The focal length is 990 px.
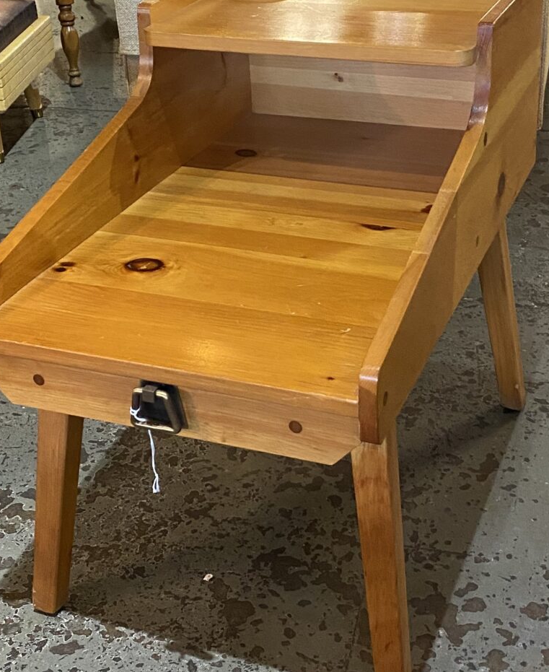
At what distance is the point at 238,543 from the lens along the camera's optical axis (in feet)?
5.20

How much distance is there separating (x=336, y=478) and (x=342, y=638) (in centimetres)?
36

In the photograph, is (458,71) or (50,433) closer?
(50,433)

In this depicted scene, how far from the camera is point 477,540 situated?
5.16 ft

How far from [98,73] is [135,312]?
9.36 feet

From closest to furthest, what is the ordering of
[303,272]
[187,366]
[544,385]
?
[187,366]
[303,272]
[544,385]

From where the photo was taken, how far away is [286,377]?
105cm

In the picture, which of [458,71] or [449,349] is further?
[449,349]

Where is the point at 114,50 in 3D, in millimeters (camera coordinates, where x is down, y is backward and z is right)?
(-1192, -4094, -668)

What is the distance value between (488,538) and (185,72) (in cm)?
87

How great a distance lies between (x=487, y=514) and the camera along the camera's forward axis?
1.62 metres

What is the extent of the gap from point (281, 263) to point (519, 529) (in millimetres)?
629

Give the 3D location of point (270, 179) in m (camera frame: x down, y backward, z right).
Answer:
(-0.24, -1.53, -0.01)

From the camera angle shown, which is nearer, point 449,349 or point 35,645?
point 35,645

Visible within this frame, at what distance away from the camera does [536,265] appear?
235 cm

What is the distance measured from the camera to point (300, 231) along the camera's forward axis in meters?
1.38

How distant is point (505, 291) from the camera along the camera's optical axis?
5.58ft

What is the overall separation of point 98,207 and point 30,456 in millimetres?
630

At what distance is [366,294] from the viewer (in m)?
1.21

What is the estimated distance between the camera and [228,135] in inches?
65.9

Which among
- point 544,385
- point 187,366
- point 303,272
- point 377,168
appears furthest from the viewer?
point 544,385

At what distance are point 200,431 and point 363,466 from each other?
0.62 ft

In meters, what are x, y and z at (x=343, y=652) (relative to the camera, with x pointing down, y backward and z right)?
(0.44, -1.38, 0.09)
